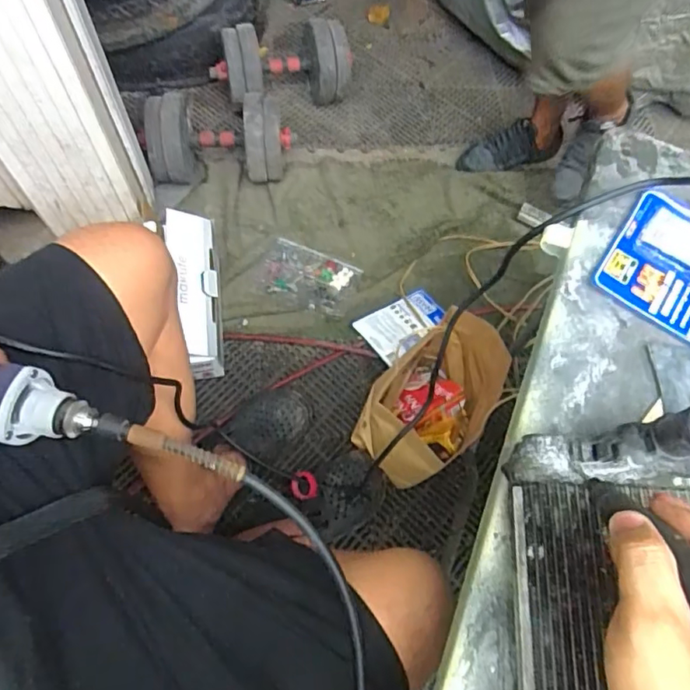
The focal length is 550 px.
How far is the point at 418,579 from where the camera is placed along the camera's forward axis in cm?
50.5

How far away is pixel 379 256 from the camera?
1207 mm

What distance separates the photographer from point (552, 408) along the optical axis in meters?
0.44

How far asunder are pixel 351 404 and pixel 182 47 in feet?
3.06

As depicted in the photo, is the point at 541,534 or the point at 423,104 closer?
the point at 541,534

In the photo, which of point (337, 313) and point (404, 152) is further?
point (404, 152)

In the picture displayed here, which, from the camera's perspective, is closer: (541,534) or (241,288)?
(541,534)

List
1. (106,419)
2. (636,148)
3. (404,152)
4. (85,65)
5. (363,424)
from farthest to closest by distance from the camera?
1. (404,152)
2. (363,424)
3. (85,65)
4. (636,148)
5. (106,419)

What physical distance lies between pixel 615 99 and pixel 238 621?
1106 mm

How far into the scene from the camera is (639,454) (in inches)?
14.73

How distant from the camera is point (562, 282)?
49.1cm

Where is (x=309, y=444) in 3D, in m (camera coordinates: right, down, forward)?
(-0.067, 0.185, 1.040)

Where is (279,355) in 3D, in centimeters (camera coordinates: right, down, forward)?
(-13.0, 2.0, 109.8)

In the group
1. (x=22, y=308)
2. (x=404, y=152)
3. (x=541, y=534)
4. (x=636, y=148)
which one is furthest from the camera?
(x=404, y=152)

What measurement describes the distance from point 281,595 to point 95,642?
0.14 metres

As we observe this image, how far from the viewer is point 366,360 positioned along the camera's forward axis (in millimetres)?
1087

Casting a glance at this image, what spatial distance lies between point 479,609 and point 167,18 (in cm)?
126.9

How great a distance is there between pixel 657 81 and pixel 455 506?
113.1 cm

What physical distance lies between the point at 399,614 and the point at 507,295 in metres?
0.84

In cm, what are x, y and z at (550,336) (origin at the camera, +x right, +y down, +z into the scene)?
(17.6, -0.8, 46.7)

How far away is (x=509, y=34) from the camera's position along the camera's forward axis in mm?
1294

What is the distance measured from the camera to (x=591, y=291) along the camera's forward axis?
0.48 metres

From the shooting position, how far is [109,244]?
577mm
